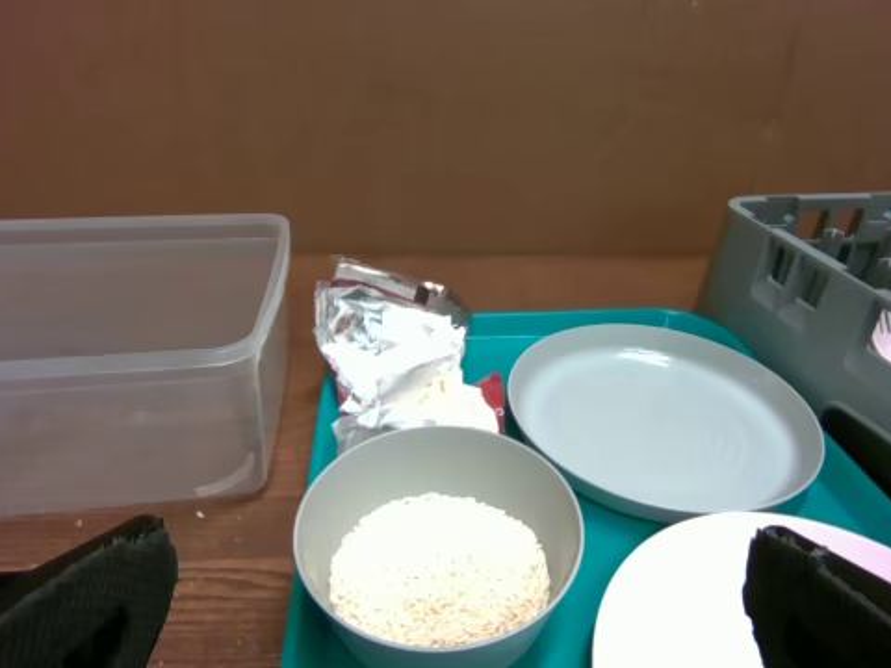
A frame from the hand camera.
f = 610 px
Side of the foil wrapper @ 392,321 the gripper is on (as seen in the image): right
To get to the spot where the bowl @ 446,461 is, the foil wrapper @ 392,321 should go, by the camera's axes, 37 mm to the right, 72 mm down and 85 mm back.
